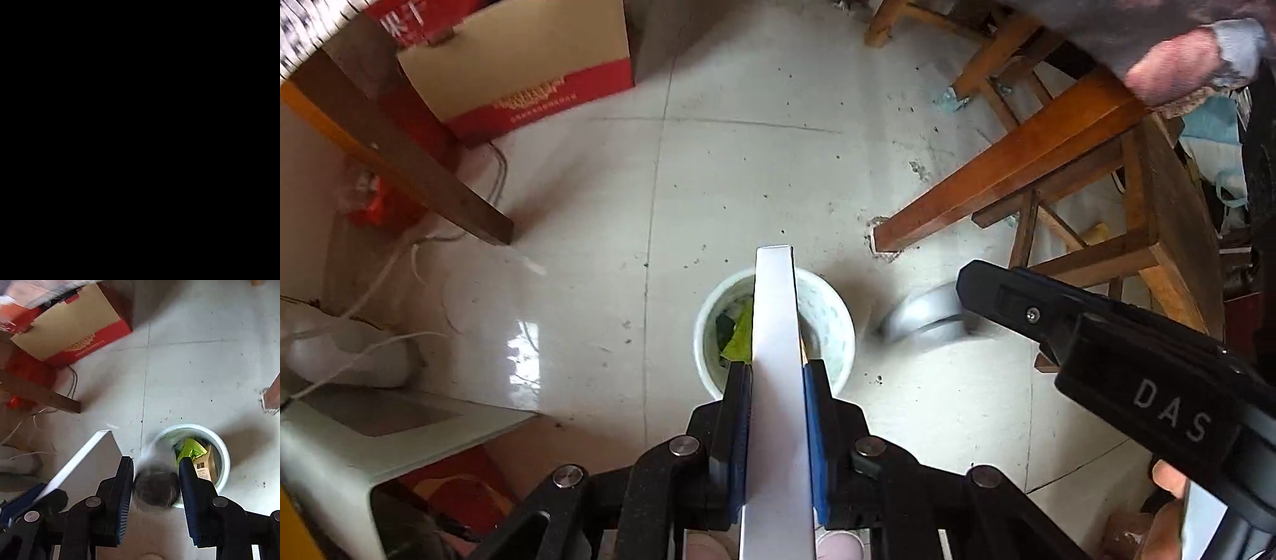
Estimate the camera's range to the brown carton at (206, 464). Reply in plain English.

The brown carton at (206, 464) appears at a camera distance of 47.0 centimetres.

How far off is the surface at (241, 305) from whoever took this picture? Reply in plain English.

The camera sees the surface at (241, 305) at a depth of 58.8 centimetres.

What's the camera depth reading for the surface at (127, 417)? Reply in plain English.

From the viewpoint of this photo, the surface at (127, 417) is 67.2 centimetres away.

